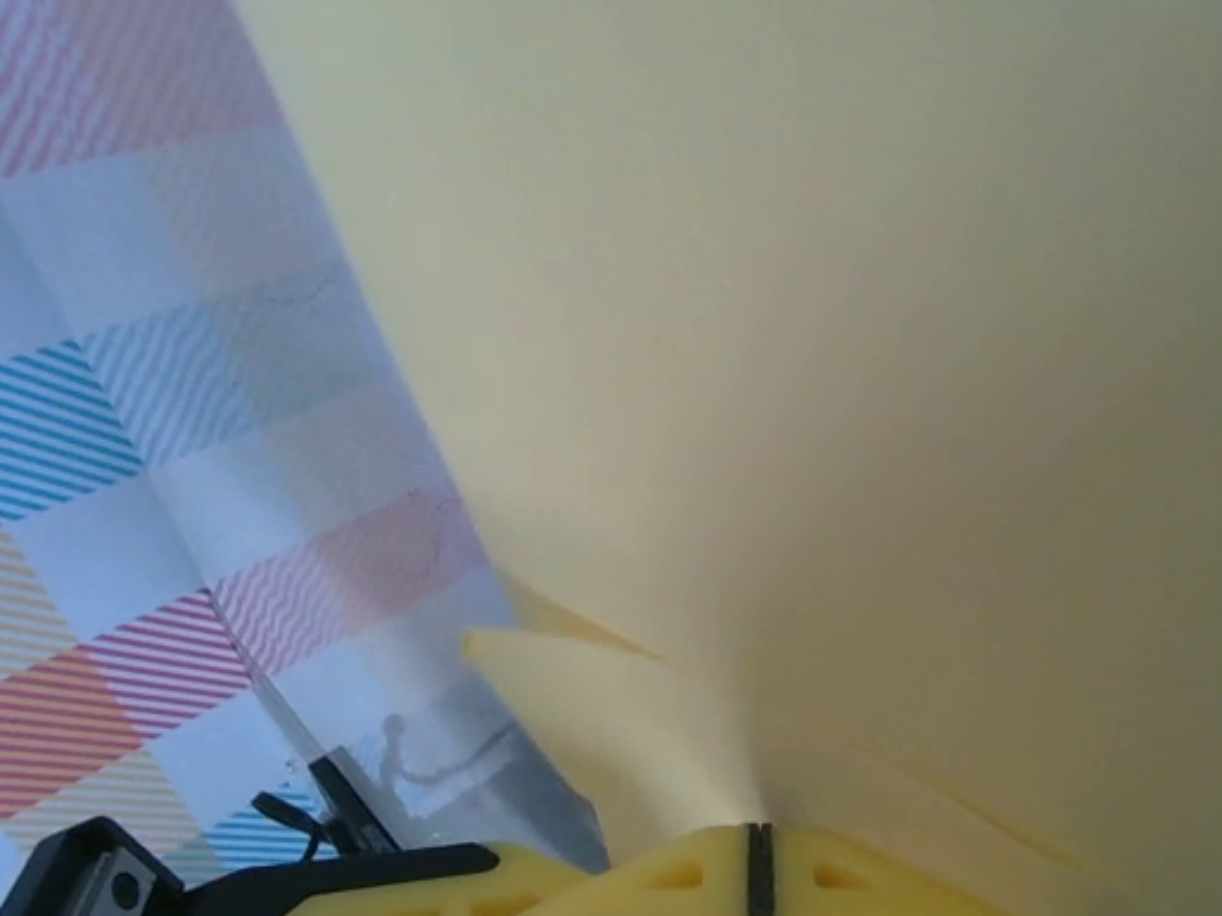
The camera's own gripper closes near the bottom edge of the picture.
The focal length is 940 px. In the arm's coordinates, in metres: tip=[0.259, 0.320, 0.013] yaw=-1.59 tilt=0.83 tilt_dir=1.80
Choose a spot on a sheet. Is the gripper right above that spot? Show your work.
Sheet: pixel (997, 383)
Spot straight below the gripper: (794, 852)
Gap right in the image ~ 0.016 m
Gap up in the image ~ 0.059 m
Image right, in the arm's axes = (cos(yaw), sin(yaw)) = (cos(-1.59), sin(-1.59)) = (-0.019, -1.000)
Image up, in the arm's axes = (-sin(yaw), cos(yaw)) = (1.000, -0.019)
Move = gap right * image right + gap up * image up = 0.016 * (-0.019, -1.000) + 0.059 * (1.000, -0.019) = (0.059, -0.017) m
Goal = tip + move = (0.259, 0.320) + (0.059, -0.017) = (0.318, 0.303) m
Distance to move = sqrt(0.059**2 + (-0.017)**2) = 0.061 m
Lined up (within 0.02 m)? 0.061 >= 0.02, so no
